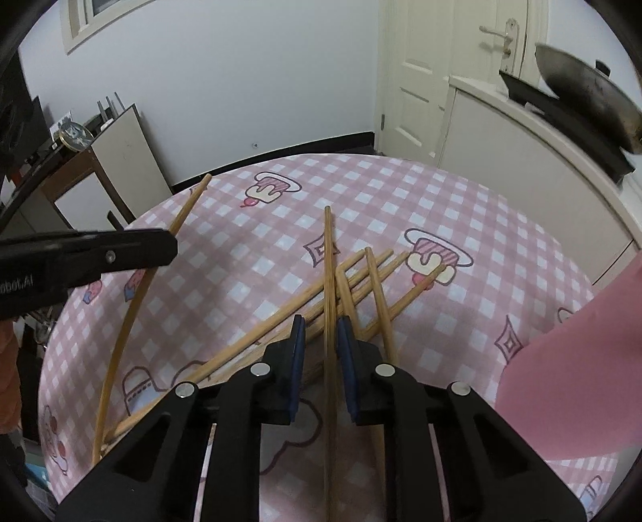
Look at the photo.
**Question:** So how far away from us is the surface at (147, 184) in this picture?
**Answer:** About 94.4 centimeters from the camera.

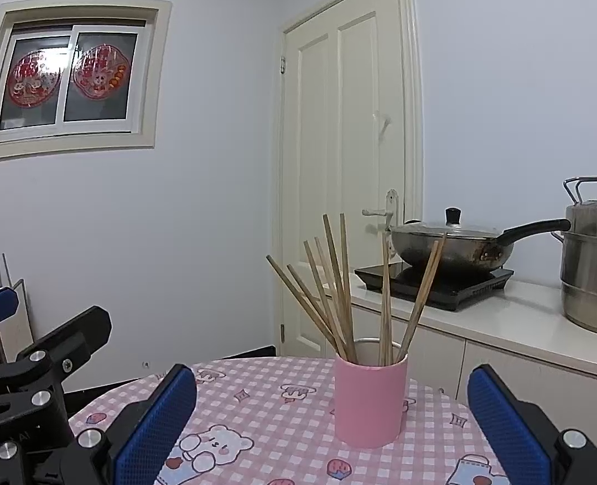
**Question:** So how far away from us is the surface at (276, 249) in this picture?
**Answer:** About 191.6 centimeters from the camera.

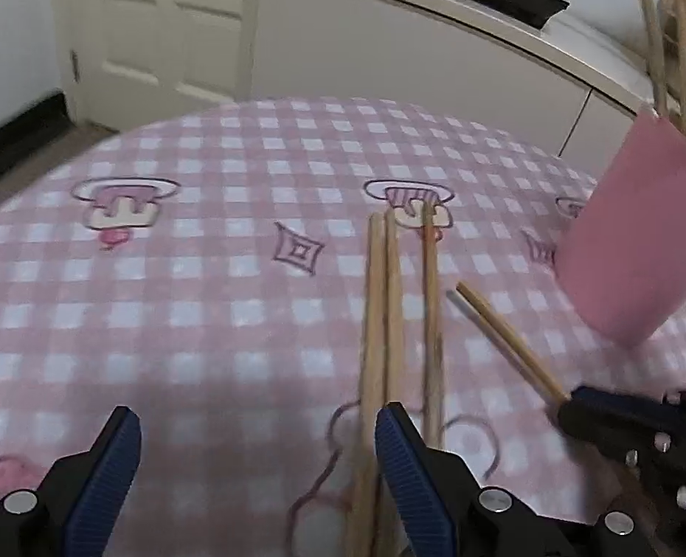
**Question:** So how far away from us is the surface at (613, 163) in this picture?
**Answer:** About 19.9 centimeters from the camera.

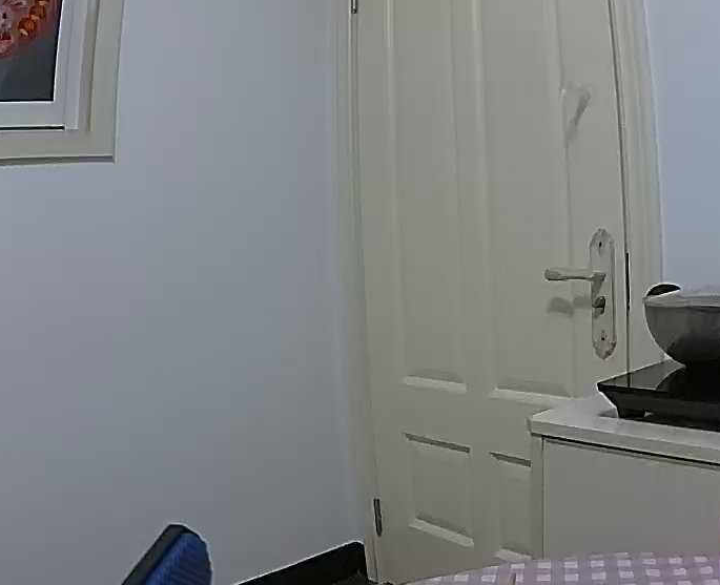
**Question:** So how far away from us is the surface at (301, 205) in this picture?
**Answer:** About 181.9 centimeters from the camera.

